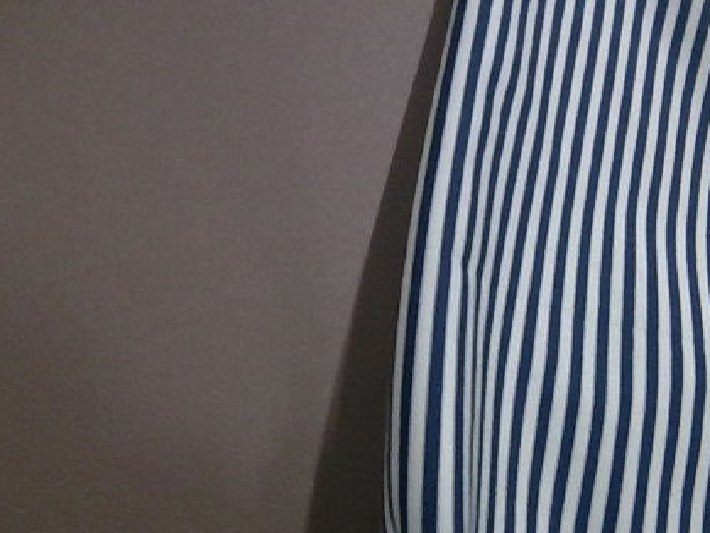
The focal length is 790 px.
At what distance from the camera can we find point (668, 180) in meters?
0.22

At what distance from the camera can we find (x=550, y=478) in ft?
0.63

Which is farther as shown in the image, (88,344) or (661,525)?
(661,525)

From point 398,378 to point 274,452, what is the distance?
0.03 metres

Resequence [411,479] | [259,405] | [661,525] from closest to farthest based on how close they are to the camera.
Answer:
[411,479] < [259,405] < [661,525]

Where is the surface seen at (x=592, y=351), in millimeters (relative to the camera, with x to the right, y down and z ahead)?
(62, 22, 201)

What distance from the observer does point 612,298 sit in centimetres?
20.4

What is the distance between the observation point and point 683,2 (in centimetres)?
22.8

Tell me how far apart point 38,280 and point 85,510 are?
49 mm

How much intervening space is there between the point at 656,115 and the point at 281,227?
0.373 feet

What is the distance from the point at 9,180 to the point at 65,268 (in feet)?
0.07

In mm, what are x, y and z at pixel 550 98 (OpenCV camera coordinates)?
(53, -45, 214)

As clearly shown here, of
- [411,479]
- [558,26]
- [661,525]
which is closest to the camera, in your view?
[411,479]

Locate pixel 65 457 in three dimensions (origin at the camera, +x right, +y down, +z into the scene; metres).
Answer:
(-0.059, 0.039, 0.164)

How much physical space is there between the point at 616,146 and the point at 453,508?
0.12 metres

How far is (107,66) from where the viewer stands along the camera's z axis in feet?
0.60

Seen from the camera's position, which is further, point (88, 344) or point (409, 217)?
point (409, 217)

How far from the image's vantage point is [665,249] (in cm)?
21.2

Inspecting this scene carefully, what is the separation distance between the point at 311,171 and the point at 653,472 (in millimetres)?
117

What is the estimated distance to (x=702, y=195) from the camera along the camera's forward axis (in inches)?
8.63

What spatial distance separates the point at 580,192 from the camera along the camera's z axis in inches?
8.28

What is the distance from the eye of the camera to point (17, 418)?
16.3 cm
